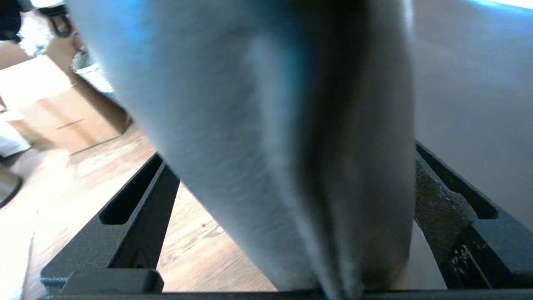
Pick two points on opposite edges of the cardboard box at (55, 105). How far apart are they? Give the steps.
True span ≈ 34.0 cm
Opposite edges: (27, 127), (86, 82)
Span in the image = √((86 - 27)² + (127 - 82)²) = 74 px
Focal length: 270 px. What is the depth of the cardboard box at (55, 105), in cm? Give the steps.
Distance = focal length × true span / span in the image = 270 × 34.0 / 74 = 124.1 cm
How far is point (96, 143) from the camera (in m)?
1.344
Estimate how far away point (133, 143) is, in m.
1.282
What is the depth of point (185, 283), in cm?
78.4
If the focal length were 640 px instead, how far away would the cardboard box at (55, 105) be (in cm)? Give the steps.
Distance = focal length × true span / span in the image = 640 × 34.0 / 74 = 294.1 cm
